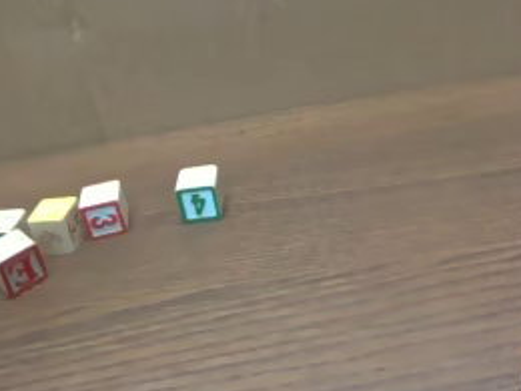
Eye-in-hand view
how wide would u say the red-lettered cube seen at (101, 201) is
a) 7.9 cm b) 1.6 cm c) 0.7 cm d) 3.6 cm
d)
